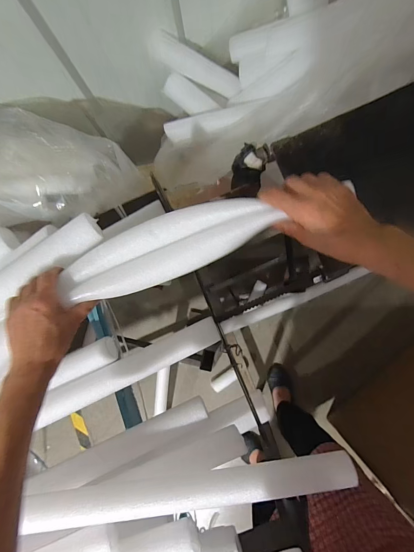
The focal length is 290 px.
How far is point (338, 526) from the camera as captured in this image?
21.74 inches

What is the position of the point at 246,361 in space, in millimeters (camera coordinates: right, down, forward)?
(161, 347, 1180)

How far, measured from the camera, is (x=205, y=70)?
0.631m

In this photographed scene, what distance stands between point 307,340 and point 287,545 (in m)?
0.825

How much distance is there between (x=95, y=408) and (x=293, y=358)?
2.804 feet

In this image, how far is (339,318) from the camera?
3.874 ft

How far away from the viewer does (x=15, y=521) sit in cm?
27.7

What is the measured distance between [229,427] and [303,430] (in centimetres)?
62.6

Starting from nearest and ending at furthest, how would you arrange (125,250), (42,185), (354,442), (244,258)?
(125,250) → (42,185) → (354,442) → (244,258)

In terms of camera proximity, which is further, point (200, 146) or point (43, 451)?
point (43, 451)

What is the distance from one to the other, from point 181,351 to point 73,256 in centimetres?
22.0

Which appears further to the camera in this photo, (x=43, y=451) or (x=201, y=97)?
(x=43, y=451)

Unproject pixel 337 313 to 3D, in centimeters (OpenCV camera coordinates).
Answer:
(52.8, 15.0, 118.2)

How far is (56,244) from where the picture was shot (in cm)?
40.2

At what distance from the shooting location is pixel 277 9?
0.597 meters

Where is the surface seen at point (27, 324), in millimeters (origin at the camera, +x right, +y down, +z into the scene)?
(-205, 55, 333)

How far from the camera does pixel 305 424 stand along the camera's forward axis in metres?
0.973

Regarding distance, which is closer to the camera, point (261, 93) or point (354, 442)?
point (261, 93)

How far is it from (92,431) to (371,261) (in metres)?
1.300

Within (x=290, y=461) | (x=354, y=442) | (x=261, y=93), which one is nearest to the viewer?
(x=290, y=461)

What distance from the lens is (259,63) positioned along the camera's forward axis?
22.97 inches

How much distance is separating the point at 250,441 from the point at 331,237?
1.116 ft

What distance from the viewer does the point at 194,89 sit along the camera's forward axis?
2.152ft
